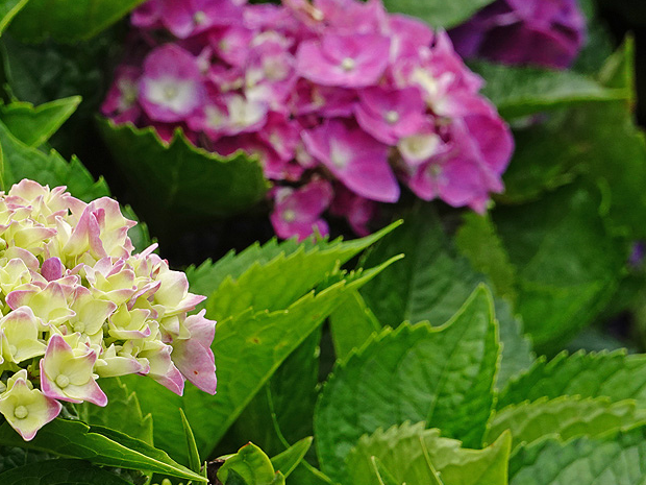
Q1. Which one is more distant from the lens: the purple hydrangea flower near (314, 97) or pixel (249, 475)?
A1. purple hydrangea flower near (314, 97)

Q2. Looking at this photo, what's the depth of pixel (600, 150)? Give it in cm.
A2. 78.7

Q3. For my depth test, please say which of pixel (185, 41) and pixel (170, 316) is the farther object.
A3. pixel (185, 41)

